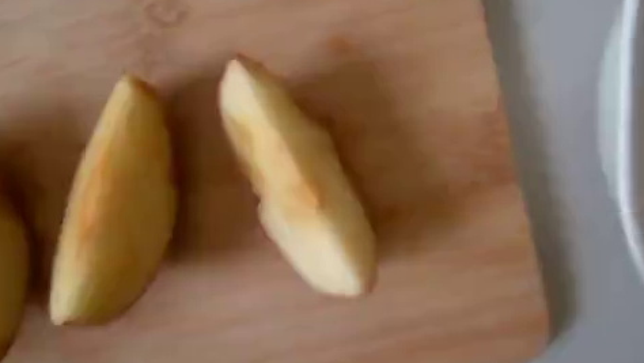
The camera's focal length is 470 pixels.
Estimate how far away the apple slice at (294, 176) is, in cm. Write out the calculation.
True size ≈ 8.6 cm
Endpoints: (238, 58), (351, 296)
Size in pixels = √((351 - 238)² + (296 - 58)²) = 263 px
Depth = focal length · true size / size in pixels = 470 · 8.6 / 263 = 15.4 cm
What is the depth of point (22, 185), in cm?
18.2
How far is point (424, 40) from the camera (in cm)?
17.2
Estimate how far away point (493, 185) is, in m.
0.173
